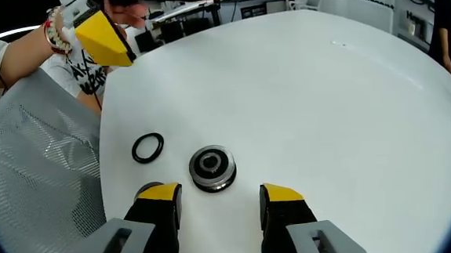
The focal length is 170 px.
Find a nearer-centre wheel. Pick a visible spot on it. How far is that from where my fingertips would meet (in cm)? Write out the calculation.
Where the fingertips would meet: pixel (226, 179), depth ≈ 12.5 cm
Nearer-centre wheel: pixel (212, 167), depth ≈ 13.7 cm
Ahead = object depth - fingertip depth = 13.7 - 12.5 = 1.2 cm
Right of the fingertips ≈ -1.2 cm
Down from the fingertips ≈ -0.7 cm
Total distance = √(ahead² + right² + down²) = √(1.2² + (-1.2)² + (-0.7)²) = 1.8 cm
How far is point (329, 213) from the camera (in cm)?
9.4
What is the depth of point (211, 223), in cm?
11.2
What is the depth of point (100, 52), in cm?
7.8
